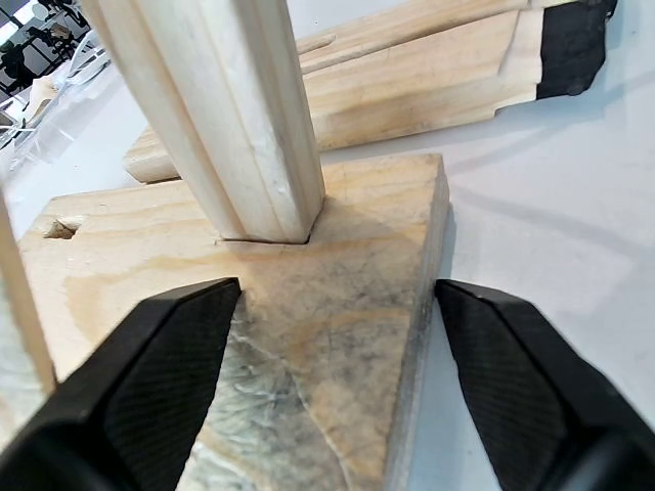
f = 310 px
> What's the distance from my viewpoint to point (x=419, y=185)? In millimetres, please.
I'd say 102 mm.
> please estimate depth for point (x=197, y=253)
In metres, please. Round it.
I'd say 0.12 m.
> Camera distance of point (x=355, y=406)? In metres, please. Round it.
It's 0.07 m away.
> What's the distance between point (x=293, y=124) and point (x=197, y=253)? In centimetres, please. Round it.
About 6 cm apart.
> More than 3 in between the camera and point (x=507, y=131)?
yes
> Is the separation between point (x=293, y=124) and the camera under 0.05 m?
no
